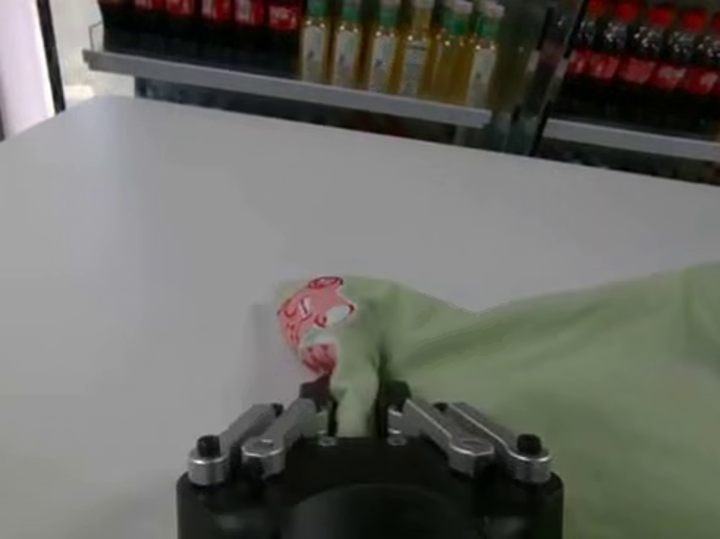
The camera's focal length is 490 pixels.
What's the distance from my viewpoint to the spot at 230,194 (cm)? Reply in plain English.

Along the camera's viewing axis, the spot at 230,194 is 38.6 centimetres out.

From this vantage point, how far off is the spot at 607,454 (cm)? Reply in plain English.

The distance between the lens and the spot at 607,454 is 21.9 centimetres.

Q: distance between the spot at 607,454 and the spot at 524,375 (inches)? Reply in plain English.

Straight-line distance, the spot at 607,454 to the spot at 524,375: 1.9 inches.

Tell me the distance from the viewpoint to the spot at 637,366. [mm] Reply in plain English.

From the lens, the spot at 637,366 is about 264 millimetres away.

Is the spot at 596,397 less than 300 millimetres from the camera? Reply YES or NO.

YES

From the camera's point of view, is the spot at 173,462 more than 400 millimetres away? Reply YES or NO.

NO

